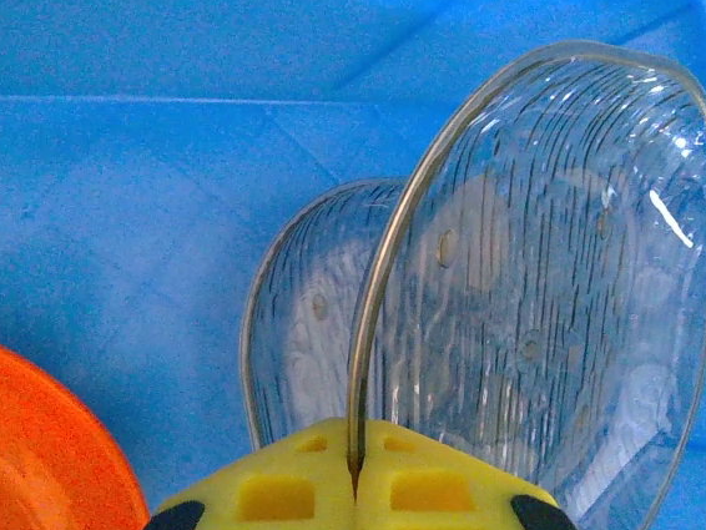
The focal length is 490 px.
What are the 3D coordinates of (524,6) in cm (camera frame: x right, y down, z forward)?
(4.7, -7.1, 13.4)

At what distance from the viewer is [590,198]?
13.3 centimetres

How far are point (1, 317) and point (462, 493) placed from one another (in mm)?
115

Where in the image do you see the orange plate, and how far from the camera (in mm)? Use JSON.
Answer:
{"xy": [13, 465], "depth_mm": 113}

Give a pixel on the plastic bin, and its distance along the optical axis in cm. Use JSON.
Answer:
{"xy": [139, 152], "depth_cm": 14.0}

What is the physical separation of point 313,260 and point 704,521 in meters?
0.176

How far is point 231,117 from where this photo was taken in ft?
0.513

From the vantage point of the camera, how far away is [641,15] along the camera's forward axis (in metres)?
0.156

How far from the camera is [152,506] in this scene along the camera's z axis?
0.441 ft

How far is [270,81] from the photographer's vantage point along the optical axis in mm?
148

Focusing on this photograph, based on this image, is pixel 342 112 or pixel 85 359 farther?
pixel 342 112

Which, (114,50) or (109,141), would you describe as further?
(109,141)

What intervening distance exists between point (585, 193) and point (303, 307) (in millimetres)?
88

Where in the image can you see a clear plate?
[549,278]

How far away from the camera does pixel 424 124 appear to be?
0.674 ft

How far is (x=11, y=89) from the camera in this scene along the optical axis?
119 mm

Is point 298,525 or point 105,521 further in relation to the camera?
point 105,521

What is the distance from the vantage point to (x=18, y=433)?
0.110 m

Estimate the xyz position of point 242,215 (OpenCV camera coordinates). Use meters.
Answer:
(-0.035, -0.016, 0.157)
